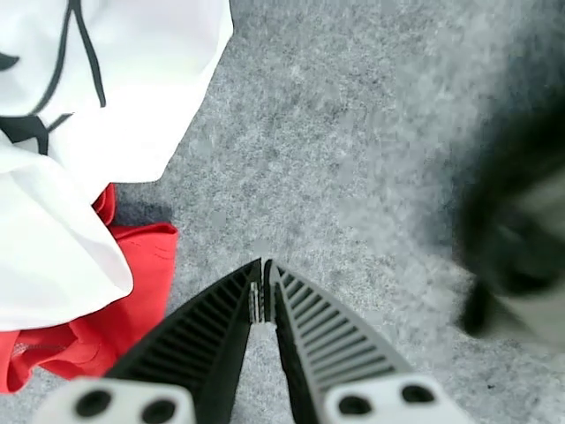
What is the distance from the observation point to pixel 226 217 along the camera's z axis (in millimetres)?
204

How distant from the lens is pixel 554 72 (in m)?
0.173

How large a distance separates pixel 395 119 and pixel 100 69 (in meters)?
0.124

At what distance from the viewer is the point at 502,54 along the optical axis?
171mm

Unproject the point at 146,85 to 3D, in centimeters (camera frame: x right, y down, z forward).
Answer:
(-5.2, -4.9, 15.3)

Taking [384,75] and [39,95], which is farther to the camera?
[384,75]

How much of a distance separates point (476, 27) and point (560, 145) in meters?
0.065

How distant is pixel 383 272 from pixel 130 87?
0.152 metres

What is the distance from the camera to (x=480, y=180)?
19.4 cm

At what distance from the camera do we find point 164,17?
0.464 feet

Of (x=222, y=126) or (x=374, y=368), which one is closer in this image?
(x=374, y=368)

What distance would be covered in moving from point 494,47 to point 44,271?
215 mm

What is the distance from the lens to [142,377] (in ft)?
0.264

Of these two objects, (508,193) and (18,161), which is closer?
(18,161)

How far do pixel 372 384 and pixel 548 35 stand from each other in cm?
17.0

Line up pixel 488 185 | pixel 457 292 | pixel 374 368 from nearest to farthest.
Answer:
pixel 374 368
pixel 488 185
pixel 457 292

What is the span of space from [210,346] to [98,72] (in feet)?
0.365

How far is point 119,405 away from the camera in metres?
0.070

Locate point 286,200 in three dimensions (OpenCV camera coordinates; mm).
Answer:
(2, -6, 200)

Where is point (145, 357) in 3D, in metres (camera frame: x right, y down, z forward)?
(-0.029, 0.031, 0.085)

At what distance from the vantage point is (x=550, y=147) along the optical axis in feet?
0.592

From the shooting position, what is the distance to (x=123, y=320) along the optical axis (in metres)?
0.224

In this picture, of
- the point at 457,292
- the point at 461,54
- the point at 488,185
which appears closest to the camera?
the point at 461,54
